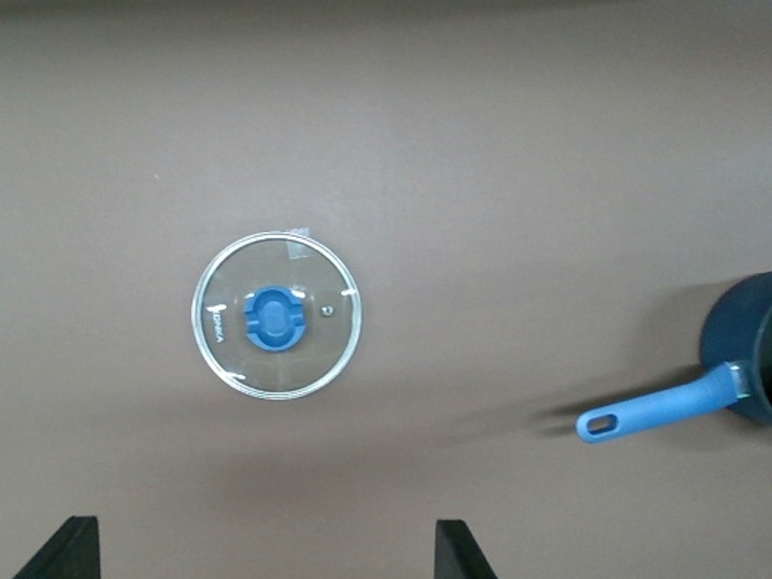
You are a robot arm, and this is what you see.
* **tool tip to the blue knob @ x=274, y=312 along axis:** 14.8 in
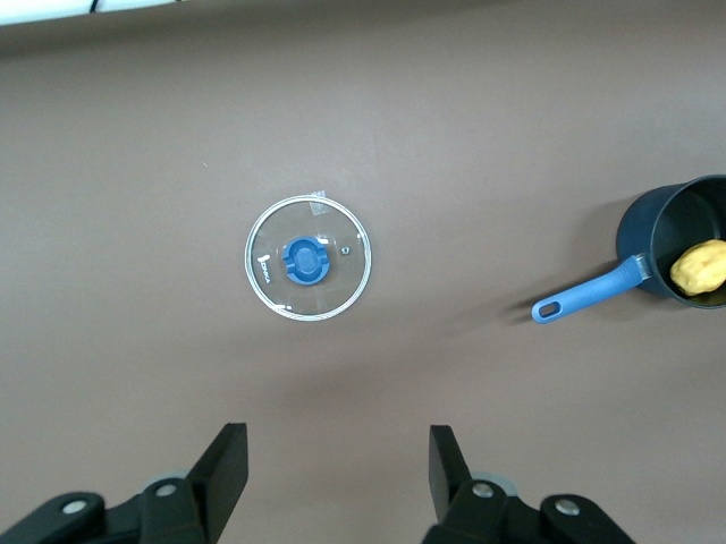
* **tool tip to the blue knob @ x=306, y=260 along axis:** 15.6 in
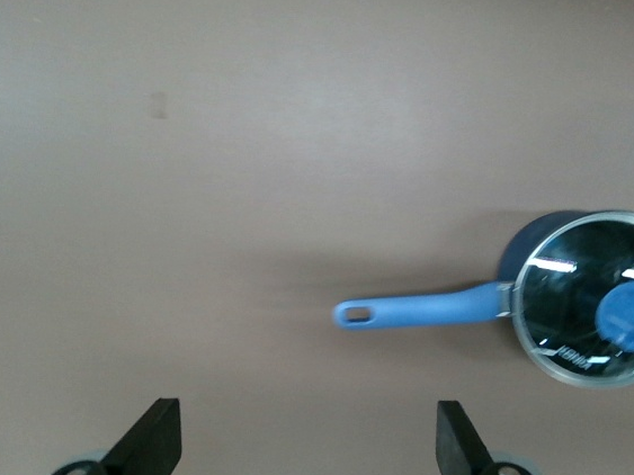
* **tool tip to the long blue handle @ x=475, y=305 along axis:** 10.0 in
